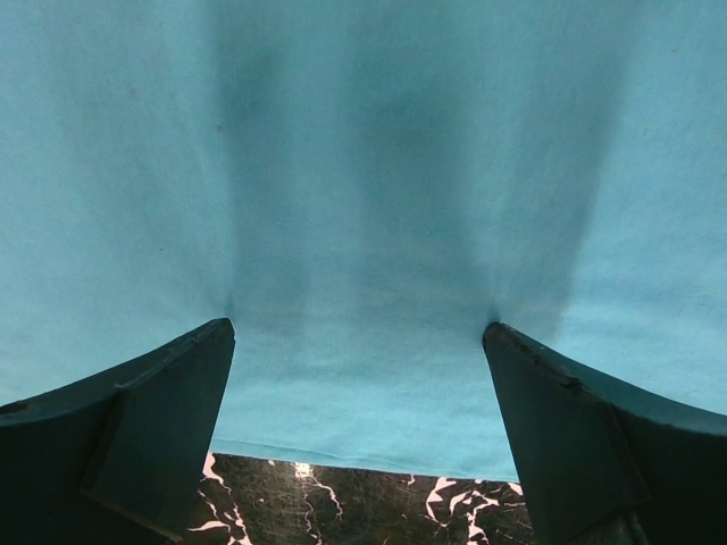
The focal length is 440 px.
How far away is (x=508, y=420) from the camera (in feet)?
0.426

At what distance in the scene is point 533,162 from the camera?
12.1 cm

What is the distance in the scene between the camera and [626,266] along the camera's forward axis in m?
0.134

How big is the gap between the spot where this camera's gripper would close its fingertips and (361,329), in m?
0.005

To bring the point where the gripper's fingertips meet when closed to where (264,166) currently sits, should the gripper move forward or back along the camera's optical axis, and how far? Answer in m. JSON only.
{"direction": "back", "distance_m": 0.021}

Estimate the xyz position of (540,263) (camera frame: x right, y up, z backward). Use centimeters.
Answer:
(5.4, 0.4, -13.6)

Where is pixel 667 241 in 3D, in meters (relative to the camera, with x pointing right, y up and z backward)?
(0.088, 0.010, -0.128)

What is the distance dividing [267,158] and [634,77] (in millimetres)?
98

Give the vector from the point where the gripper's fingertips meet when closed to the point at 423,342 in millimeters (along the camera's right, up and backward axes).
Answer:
(22, -4, -5)

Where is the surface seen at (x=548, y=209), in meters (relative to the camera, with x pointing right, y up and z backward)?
(0.053, 0.019, -0.127)

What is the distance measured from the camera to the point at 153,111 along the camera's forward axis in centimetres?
12.3

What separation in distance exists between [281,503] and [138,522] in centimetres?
13.9

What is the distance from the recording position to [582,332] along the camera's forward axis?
14.7cm

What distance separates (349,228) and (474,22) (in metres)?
0.064

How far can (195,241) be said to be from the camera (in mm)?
142

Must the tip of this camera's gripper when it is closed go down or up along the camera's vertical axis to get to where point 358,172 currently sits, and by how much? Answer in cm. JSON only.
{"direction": "up", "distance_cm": 4.9}

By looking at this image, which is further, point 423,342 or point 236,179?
point 423,342

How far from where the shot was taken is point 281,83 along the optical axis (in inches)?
4.58

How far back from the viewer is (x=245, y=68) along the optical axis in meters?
0.115

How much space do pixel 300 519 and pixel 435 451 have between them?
0.085 m

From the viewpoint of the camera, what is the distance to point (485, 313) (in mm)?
146

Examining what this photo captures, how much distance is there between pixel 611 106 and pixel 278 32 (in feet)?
0.284

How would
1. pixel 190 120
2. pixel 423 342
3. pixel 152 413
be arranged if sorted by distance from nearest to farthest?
pixel 152 413, pixel 190 120, pixel 423 342

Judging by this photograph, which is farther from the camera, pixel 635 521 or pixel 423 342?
pixel 423 342

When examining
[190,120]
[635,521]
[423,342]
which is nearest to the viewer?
[635,521]

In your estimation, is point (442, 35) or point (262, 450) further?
point (262, 450)

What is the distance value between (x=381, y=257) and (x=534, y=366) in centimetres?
5.5
